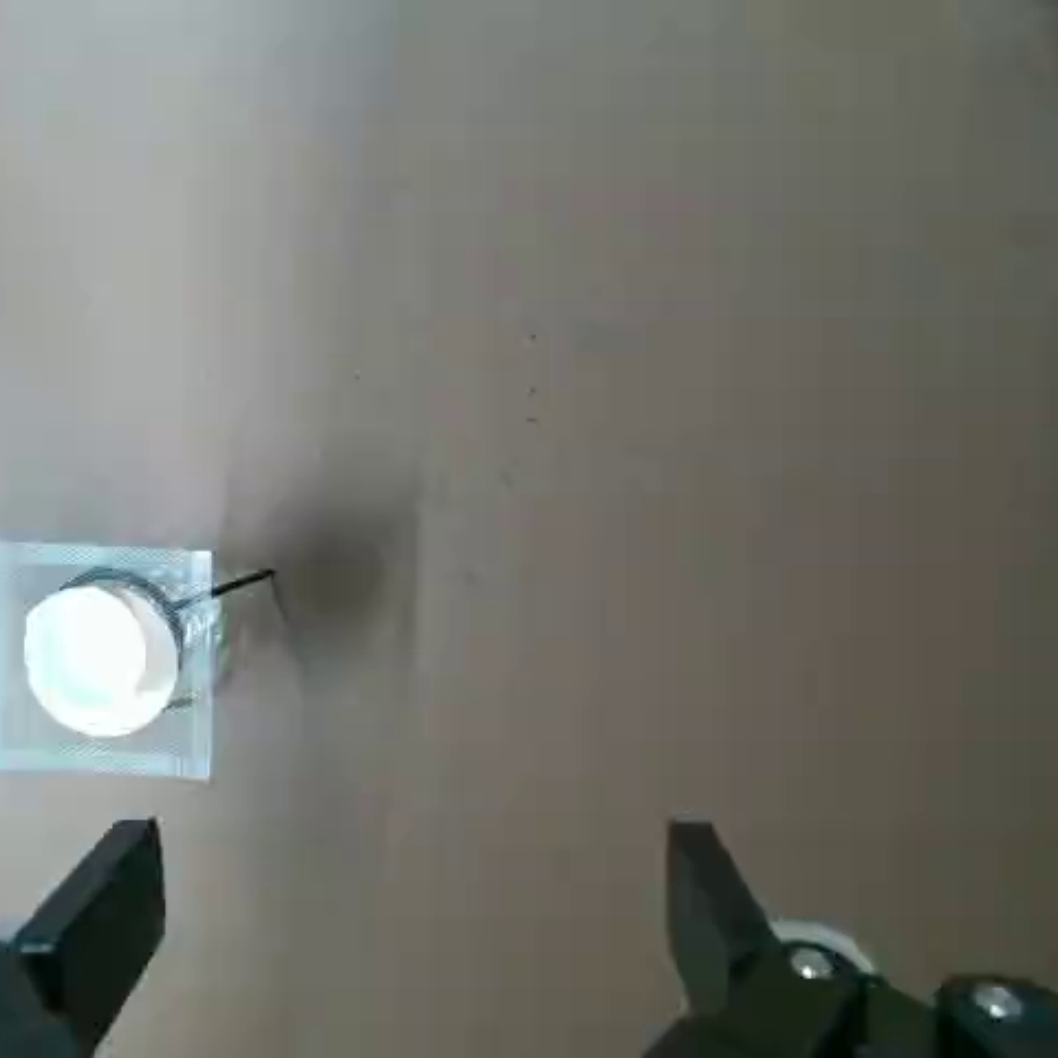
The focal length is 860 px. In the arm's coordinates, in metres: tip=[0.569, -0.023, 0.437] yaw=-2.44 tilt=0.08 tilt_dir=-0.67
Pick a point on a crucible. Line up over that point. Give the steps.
Crucible: pixel (98, 653)
Where the gripper would land: (468, 590)
Offset right in the image: about -0.195 m
Offset up in the image: about -0.019 m
Image right, in the arm's axes = (cos(yaw), sin(yaw)) = (cos(-2.44), sin(-2.44)) = (-0.764, -0.645)
Image up, in the arm's axes = (-sin(yaw), cos(yaw)) = (0.645, -0.764)
Move = offset right * image right + offset up * image up = -0.195 * (-0.764, -0.645) + (-0.019) * (0.645, -0.764) = (0.137, 0.140) m
New position = tip + move = (0.569, -0.023) + (0.137, 0.140) = (0.706, 0.117) m
Distance to move = sqrt(0.137^2 + 0.140^2) = 0.196 m
Lined up before the move (within 0.02 m)? 0.196 >= 0.02, so no
